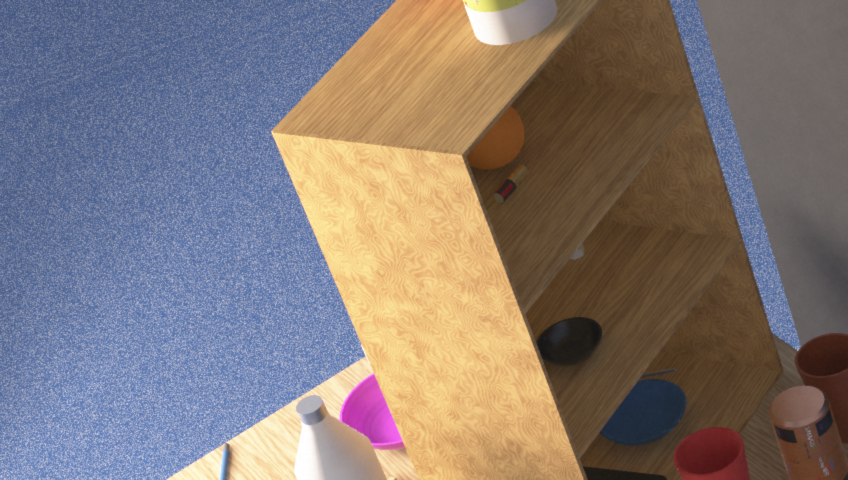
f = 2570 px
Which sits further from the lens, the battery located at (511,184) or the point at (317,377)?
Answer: point at (317,377)
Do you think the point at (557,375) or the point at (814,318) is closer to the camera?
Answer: point at (557,375)
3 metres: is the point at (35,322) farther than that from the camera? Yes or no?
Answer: Yes
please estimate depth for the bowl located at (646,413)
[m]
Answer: 3.00
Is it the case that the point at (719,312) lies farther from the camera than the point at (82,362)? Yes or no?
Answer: No
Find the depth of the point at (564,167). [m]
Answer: 2.75
